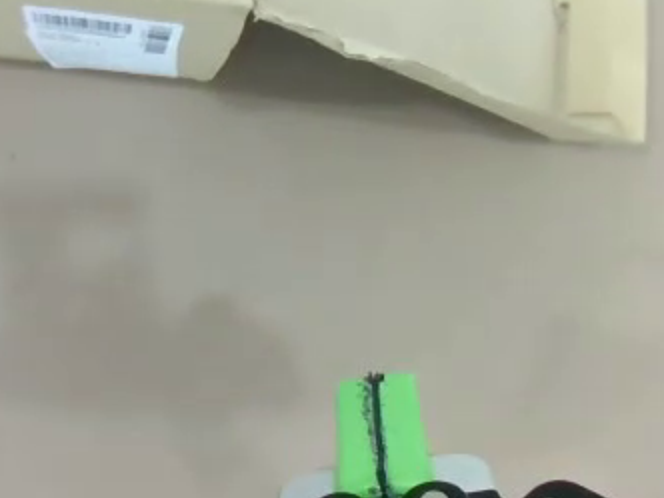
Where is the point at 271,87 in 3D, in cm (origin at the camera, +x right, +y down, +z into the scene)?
(-2.6, -7.2, 31.5)

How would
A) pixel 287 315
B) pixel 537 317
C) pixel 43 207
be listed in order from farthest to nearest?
pixel 537 317 → pixel 287 315 → pixel 43 207

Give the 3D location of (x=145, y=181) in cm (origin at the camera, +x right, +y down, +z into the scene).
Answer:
(-7.9, -2.9, 30.1)

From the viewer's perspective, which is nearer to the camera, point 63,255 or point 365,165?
point 63,255

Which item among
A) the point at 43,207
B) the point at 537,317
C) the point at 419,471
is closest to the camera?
the point at 419,471

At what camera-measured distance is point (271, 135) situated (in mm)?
316

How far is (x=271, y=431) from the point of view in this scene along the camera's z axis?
1.052 feet

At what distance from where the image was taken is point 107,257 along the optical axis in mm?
297

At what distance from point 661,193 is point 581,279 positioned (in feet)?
0.24

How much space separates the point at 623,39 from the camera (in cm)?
33.1

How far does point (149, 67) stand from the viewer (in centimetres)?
26.7

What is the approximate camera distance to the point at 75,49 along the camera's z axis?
0.24 metres

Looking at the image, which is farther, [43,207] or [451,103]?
[451,103]

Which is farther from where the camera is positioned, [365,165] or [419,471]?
[365,165]

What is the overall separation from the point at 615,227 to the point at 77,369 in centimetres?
27.9

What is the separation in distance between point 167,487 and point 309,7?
0.22 m

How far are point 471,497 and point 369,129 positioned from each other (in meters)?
0.24

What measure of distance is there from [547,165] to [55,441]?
26.9 centimetres

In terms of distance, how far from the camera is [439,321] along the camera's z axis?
34.2 cm

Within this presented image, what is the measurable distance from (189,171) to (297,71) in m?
0.07

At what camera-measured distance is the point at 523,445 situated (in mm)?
360

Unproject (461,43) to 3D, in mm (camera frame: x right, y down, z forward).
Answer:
(50, -79, 269)

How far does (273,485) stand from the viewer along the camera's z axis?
0.32 metres
